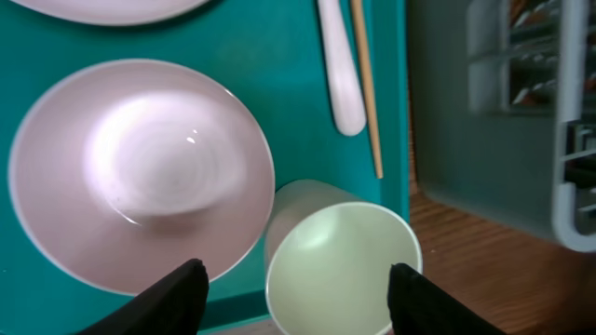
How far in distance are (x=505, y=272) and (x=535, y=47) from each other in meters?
0.225

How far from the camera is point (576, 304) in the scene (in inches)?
12.18

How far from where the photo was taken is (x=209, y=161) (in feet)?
0.641

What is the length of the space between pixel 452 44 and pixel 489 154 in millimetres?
68

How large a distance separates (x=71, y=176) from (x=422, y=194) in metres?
0.239

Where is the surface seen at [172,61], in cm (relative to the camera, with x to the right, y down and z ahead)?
(-7.6, -6.4, 18.1)

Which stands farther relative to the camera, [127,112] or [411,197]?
[411,197]

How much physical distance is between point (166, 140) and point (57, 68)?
6.9cm

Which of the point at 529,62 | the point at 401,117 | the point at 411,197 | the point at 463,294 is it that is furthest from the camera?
the point at 463,294

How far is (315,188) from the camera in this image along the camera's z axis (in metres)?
0.177

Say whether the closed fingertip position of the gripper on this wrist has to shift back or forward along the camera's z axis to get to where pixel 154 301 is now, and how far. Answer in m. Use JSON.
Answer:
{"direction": "back", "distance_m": 0.030}

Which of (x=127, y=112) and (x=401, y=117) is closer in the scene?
(x=127, y=112)

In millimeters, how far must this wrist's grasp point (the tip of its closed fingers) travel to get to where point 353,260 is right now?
90

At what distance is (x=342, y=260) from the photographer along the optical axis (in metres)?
0.182

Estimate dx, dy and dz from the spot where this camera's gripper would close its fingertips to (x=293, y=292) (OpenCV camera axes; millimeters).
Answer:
(-2, 34, 69)

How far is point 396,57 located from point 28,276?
0.273m

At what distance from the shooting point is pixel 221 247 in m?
0.179

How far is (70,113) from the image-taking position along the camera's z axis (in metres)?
0.150

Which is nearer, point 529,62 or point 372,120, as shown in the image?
point 529,62

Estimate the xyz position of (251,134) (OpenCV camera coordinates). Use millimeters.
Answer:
(-26, -19, 167)

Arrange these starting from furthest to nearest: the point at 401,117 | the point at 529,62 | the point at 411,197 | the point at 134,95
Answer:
the point at 411,197 → the point at 401,117 → the point at 134,95 → the point at 529,62

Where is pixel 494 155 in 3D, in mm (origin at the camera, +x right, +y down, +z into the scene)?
(108, -7, 166)

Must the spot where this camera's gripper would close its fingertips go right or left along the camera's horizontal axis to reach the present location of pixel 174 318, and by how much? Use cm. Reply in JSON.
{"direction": "left", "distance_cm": 2.8}

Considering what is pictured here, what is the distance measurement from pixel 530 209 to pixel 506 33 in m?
0.089

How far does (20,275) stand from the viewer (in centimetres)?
18.6

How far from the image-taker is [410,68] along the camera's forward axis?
0.708 ft

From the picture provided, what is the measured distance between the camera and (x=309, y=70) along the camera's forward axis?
0.657ft
